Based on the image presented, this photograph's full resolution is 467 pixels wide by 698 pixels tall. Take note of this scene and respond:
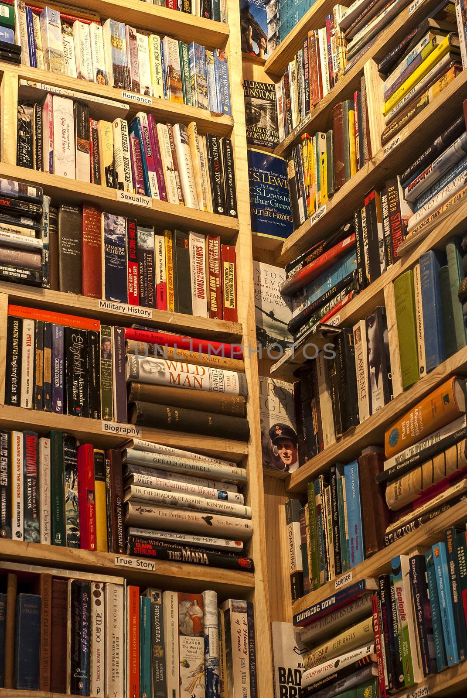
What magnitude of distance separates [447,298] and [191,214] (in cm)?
88

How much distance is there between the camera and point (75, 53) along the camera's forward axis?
3.03m

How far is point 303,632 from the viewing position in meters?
2.75

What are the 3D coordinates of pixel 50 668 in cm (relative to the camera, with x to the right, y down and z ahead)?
(-41, 71, 225)

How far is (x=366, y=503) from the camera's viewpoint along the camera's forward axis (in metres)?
2.56

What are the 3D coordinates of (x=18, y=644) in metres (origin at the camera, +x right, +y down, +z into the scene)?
(-0.48, 0.66, 2.24)

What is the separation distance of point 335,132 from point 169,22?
0.67 meters

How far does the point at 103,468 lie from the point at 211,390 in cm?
41

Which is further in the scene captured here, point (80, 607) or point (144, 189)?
point (144, 189)

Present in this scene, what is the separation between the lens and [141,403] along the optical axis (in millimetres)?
2650

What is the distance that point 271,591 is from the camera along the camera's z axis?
2.84 m

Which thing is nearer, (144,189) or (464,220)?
(464,220)

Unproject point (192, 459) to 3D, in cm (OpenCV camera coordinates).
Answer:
(-11, 29, 267)

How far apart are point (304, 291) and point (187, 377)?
2.01 ft

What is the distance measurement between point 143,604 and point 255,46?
214 cm

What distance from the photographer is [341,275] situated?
295cm

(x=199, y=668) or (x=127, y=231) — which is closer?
(x=199, y=668)

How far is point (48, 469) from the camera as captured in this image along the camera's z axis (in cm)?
248

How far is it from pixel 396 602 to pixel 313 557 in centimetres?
49

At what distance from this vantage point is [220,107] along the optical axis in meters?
3.24

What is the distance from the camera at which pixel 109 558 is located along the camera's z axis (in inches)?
95.5
